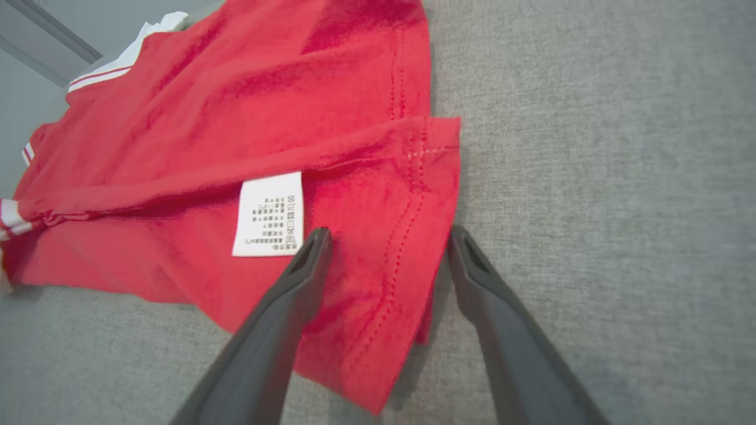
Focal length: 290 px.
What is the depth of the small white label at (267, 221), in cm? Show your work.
Real span ≈ 3.2 cm
Edges: (267, 177), (267, 255)
Apparent span = 255 − 177 = 78 px
Distance = focal length × real span / apparent span = 290 × 3.2 / 78 = 11.9 cm
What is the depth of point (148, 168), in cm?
18.2
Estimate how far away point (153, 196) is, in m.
0.145
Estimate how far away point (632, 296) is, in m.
0.080
